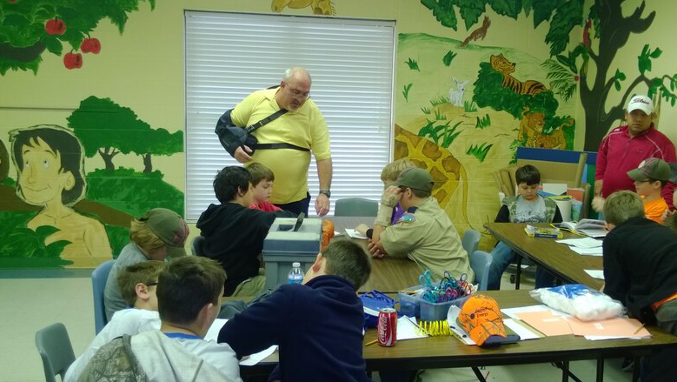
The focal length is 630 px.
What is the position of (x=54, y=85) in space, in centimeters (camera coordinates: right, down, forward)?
(-256, -95, 587)

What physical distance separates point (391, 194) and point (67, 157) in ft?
11.8

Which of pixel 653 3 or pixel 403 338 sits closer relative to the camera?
pixel 403 338

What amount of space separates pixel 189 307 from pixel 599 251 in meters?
2.86

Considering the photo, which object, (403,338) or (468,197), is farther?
(468,197)

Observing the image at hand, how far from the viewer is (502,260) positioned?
4999 mm

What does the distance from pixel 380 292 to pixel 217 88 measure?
12.2ft

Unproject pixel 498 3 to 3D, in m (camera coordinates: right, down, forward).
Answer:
(1.59, -1.86, 6.17)

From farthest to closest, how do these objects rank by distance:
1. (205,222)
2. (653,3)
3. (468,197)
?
(468,197) > (653,3) > (205,222)

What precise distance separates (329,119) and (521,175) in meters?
2.12

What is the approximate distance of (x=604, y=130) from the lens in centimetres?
596

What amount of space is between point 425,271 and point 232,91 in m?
3.44

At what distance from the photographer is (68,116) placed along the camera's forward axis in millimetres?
5933

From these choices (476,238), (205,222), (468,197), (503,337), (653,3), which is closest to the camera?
(503,337)

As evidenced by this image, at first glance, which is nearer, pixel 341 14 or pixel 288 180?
pixel 288 180

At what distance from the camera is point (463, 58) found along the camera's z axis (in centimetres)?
623

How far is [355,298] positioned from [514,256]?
3.17 m

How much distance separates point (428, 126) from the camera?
6.32 metres

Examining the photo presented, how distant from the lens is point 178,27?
19.4ft

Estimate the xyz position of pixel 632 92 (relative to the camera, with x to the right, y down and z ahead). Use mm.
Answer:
(2685, -898, 5577)

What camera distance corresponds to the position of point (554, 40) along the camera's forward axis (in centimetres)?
633

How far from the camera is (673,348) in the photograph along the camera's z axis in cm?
253

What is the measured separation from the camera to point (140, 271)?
261 centimetres
